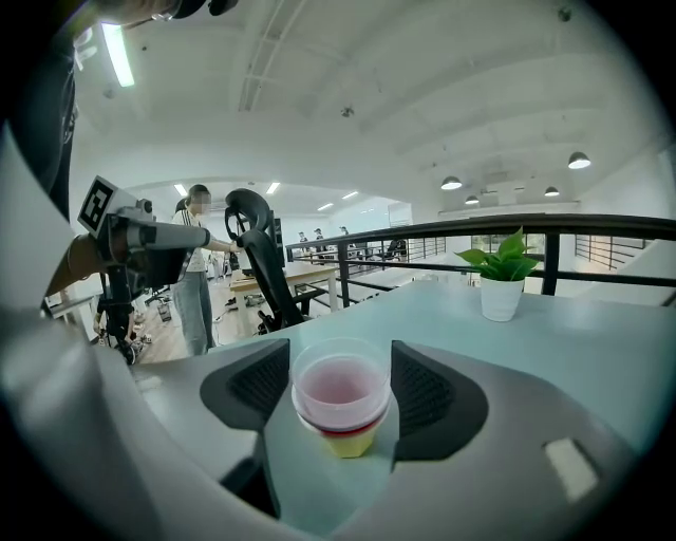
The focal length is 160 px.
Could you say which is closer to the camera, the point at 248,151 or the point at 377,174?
the point at 248,151

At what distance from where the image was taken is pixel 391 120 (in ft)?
9.12

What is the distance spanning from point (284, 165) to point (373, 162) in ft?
7.71

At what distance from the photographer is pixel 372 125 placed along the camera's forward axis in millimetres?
2951

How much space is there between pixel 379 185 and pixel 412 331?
14.739 feet

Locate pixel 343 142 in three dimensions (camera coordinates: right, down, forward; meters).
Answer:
(0.115, -2.798, 3.065)

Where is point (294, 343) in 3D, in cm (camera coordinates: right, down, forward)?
(-9.8, 17.1, 32.4)

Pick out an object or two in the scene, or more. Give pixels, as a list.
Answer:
- small green plant [502,278]

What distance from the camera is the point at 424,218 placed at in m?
5.69

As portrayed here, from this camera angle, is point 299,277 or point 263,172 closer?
point 299,277

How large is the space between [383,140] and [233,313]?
5262 mm

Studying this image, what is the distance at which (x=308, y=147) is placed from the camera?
2.71 meters

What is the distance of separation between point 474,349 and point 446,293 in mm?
327

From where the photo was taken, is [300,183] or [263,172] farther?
[300,183]

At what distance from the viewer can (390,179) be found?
13.712 feet

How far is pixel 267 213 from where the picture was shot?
0.45m

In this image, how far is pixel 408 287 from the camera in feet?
2.06

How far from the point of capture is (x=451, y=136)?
287.1 centimetres
